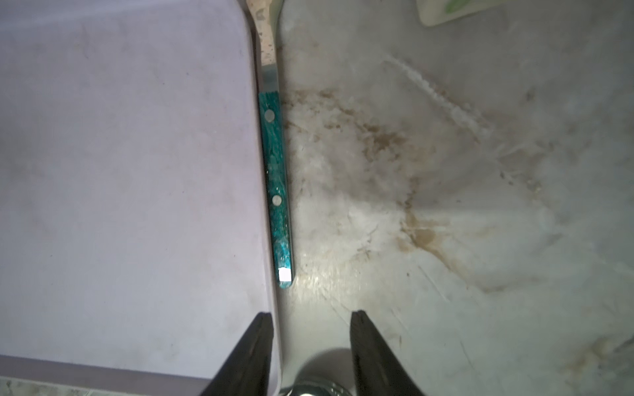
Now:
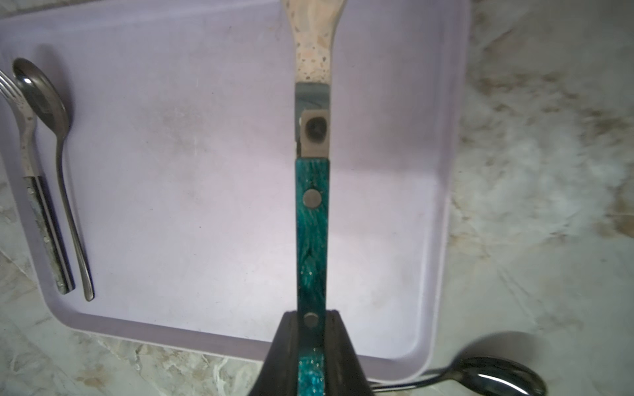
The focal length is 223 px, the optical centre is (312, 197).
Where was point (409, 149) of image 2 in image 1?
[211, 170]
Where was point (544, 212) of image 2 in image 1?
[347, 228]
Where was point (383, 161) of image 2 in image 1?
[190, 182]
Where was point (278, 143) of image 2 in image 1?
[91, 167]
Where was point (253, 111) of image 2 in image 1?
[61, 135]
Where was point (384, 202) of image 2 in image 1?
[199, 224]
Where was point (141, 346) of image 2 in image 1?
[10, 379]
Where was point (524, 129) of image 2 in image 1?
[312, 146]
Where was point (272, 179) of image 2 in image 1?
[92, 204]
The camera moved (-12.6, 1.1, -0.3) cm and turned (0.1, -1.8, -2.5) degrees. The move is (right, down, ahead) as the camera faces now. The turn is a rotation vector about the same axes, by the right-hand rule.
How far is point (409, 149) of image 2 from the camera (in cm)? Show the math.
In image 1: (211, 170)
Lens distortion: small
Without the rotation = (211, 170) rotated by (-0.1, 1.8, 2.5) degrees = (221, 167)
Shift in x = 221 - 409 = -188 px
Pixels from centre = 221 - 312 = -91 px
Depth = (focal length × move right - pixels from centre × move ahead) / shift = (223 × (-12.6) - (-91) × (-0.3)) / (-188) = (-2809.8 - 27.3) / (-188) = -2837.1 / (-188) = 15.1 cm
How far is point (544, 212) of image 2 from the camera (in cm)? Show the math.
In image 1: (347, 228)
Lens distortion: small
Without the rotation = (347, 228) rotated by (-0.1, 1.8, 2.5) degrees = (353, 230)
Shift in x = 353 - 544 = -191 px
Pixels from centre = 353 - 312 = 41 px
Depth = (focal length × move right - pixels from centre × move ahead) / shift = (223 × (-12.6) - 41 × (-0.3)) / (-191) = (-2809.8 - (-12.3)) / (-191) = -2797.5 / (-191) = 14.6 cm
